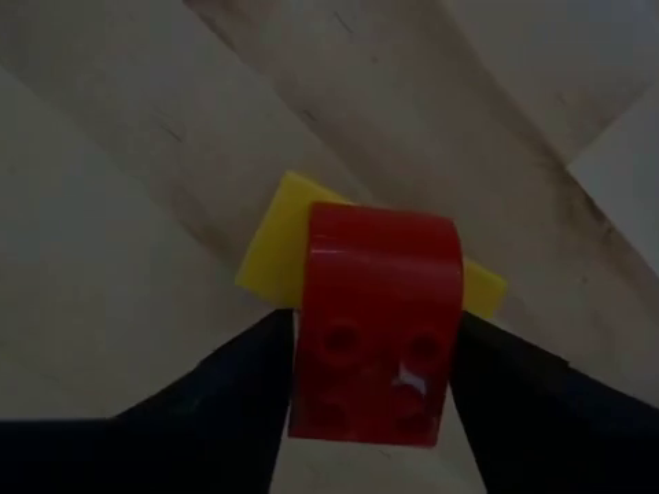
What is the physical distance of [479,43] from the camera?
0.401 feet

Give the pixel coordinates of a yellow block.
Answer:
(275,244)

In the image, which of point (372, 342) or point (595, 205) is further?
point (595, 205)

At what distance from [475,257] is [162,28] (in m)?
0.110

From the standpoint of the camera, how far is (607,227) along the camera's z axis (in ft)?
0.438

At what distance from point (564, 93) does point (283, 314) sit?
3.94 inches

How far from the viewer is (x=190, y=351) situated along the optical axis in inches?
5.43

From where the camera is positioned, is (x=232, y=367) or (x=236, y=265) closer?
(x=232, y=367)

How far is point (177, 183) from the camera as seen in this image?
0.127 m

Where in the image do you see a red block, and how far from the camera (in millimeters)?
[378,323], 85 millimeters

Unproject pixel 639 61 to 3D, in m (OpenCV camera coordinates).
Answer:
(0.087, -0.052, 0.124)

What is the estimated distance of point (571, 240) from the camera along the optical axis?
0.134 meters

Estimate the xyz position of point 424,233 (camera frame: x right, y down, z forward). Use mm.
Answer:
(19, -3, 90)

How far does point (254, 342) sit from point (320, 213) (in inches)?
1.15

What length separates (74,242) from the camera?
0.427 ft

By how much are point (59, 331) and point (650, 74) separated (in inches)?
7.45

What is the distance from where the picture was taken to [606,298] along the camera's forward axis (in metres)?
0.138

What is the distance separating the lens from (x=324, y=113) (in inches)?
4.91

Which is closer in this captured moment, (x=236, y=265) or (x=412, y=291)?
(x=412, y=291)
